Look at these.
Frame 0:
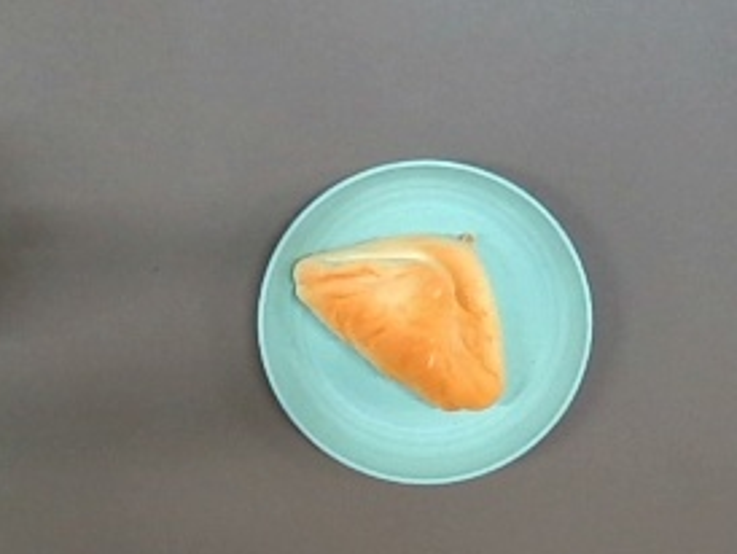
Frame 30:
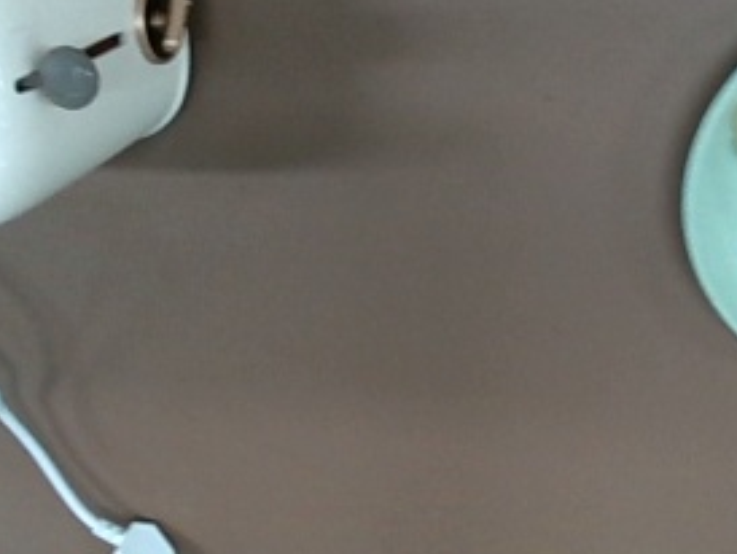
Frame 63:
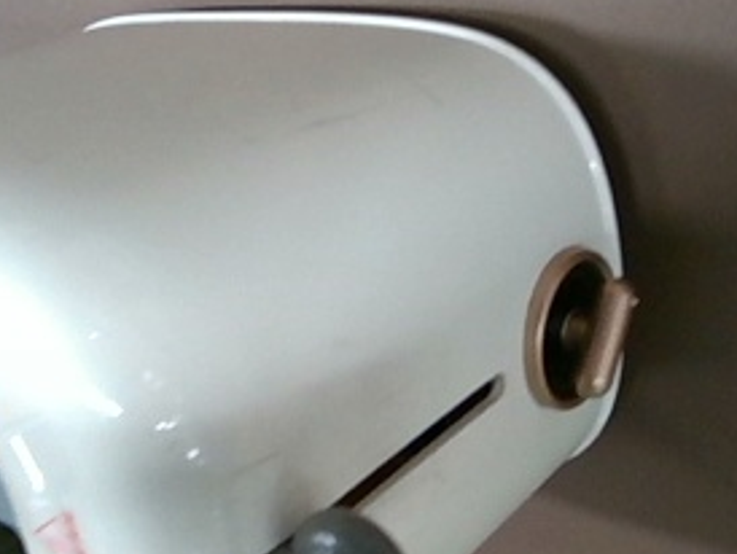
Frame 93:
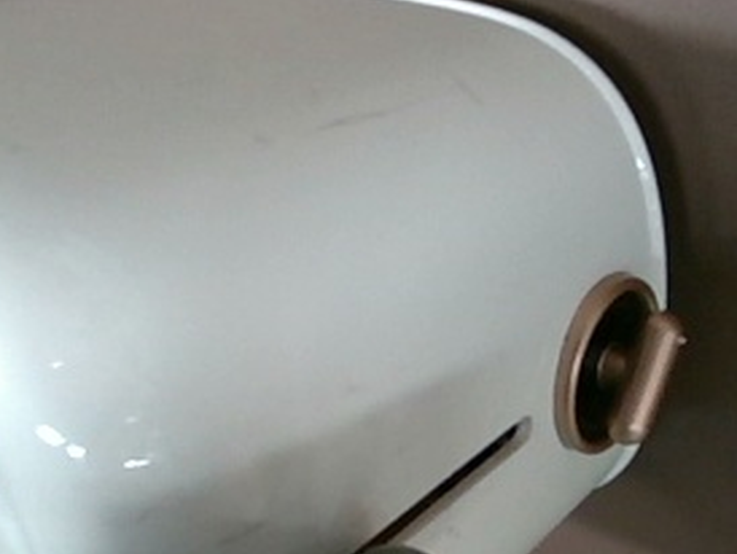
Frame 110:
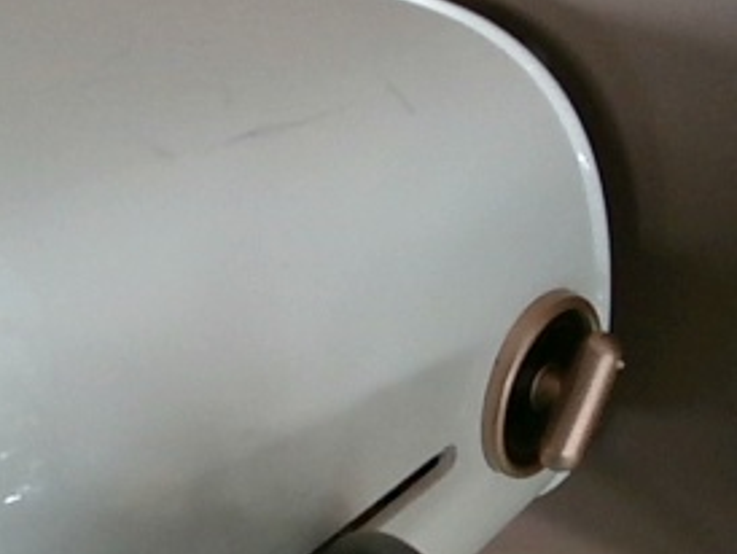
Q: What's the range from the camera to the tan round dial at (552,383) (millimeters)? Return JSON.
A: {"estimate_mm": 209}
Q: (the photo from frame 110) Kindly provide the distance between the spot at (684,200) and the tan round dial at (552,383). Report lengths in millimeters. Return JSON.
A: {"estimate_mm": 49}
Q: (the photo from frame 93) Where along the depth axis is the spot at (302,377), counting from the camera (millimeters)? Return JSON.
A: {"estimate_mm": 155}
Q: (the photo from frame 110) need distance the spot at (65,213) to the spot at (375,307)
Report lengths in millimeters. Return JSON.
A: {"estimate_mm": 53}
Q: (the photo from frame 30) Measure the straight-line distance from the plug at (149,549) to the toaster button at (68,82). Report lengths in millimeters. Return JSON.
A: {"estimate_mm": 395}
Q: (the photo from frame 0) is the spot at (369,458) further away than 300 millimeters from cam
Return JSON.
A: {"estimate": true}
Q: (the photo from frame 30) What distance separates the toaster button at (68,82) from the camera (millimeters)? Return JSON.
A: {"estimate_mm": 385}
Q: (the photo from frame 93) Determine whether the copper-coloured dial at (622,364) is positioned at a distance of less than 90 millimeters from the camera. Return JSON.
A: {"estimate": false}
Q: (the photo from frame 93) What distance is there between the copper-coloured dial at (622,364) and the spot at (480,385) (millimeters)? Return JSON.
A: {"estimate_mm": 45}
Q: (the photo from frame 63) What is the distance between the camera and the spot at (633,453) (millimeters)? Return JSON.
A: {"estimate_mm": 305}
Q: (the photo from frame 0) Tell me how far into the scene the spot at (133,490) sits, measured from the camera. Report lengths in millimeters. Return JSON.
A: {"estimate_mm": 669}
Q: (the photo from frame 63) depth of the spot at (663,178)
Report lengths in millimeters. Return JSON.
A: {"estimate_mm": 262}
